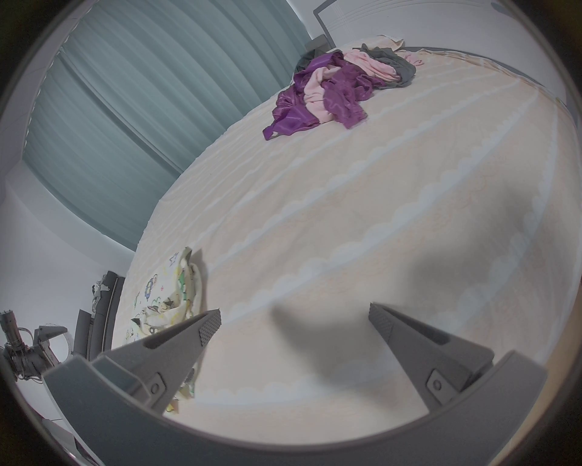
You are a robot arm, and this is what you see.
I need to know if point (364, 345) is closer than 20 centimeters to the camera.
Yes.
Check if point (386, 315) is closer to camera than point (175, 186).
Yes.
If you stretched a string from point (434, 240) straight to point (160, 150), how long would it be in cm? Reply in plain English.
Taking depth into account, point (434, 240) and point (160, 150) are 184.5 centimeters apart.
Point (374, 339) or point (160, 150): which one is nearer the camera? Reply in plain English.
Comparing point (374, 339) and point (160, 150), the smaller distance from the camera belongs to point (374, 339).
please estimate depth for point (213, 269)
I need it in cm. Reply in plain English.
From the viewpoint of this photo, point (213, 269) is 19.2 centimeters away.
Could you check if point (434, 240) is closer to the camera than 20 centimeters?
Yes.
